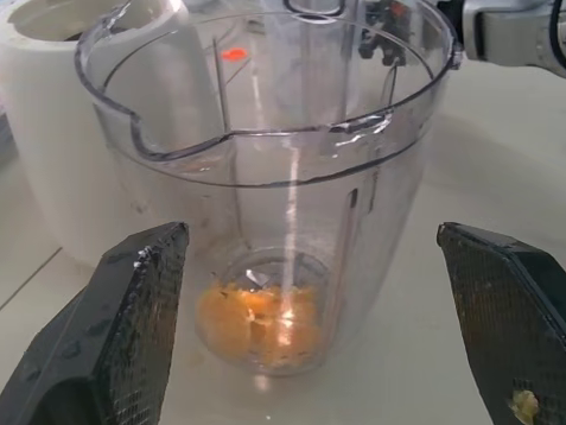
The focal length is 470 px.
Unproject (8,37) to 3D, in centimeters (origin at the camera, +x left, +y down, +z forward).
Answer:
(14.2, -9.0, 23.2)

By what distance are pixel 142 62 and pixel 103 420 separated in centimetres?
16.4

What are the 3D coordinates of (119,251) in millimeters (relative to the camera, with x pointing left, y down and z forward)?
(28, 7, 79)

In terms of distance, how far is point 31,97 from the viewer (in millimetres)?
233

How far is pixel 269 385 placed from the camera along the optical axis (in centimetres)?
25.8

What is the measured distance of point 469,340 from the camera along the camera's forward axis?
0.092 m

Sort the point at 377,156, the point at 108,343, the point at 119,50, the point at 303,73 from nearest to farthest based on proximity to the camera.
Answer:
the point at 108,343 → the point at 377,156 → the point at 119,50 → the point at 303,73

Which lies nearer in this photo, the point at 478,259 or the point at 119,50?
the point at 478,259

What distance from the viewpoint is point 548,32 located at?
313 millimetres

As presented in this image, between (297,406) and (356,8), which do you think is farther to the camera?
(297,406)

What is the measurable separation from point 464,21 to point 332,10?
0.643 ft

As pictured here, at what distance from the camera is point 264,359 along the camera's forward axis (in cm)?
23.3

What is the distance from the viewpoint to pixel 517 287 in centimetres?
7.2

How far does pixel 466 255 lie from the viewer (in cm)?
9.0

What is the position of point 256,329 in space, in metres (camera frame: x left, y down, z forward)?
(0.013, 0.056, 0.223)

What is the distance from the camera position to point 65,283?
309 millimetres

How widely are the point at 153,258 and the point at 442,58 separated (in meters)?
0.116

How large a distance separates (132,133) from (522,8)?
0.317 metres

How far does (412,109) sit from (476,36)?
280 millimetres

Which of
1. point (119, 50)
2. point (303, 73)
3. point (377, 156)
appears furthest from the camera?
point (303, 73)

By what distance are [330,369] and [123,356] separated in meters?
0.218

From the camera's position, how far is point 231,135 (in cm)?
11.1

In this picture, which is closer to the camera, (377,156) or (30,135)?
(377,156)
